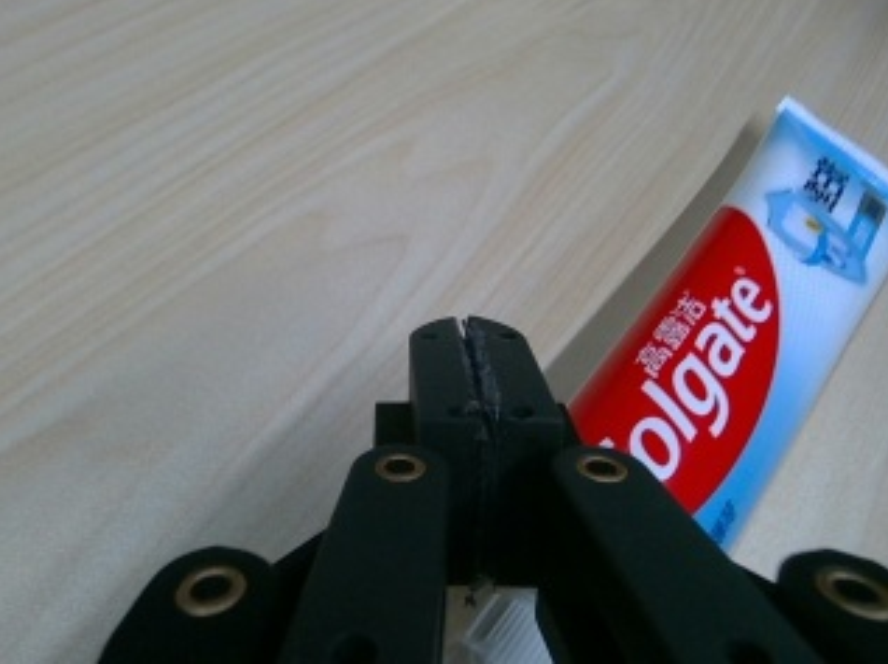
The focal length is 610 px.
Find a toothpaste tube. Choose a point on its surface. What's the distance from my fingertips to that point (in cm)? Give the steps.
Where the fingertips would meet: at (460, 368), depth ≈ 11.4 cm
Toothpaste tube: at (696, 399), depth ≈ 12.1 cm
Ahead = object depth - fingertip depth = 12.1 - 11.4 = 0.7 cm
Right of the fingertips ≈ 4.8 cm
Down from the fingertips ≈ 0.7 cm
Straight-line distance = sqrt(ahead^2 + right^2 + down^2) = sqrt(0.7^2 + 4.8^2 + 0.7^2) = 4.9 cm
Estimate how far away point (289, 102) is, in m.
0.18
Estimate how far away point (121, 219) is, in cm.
15.5
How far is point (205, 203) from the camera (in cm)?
16.1
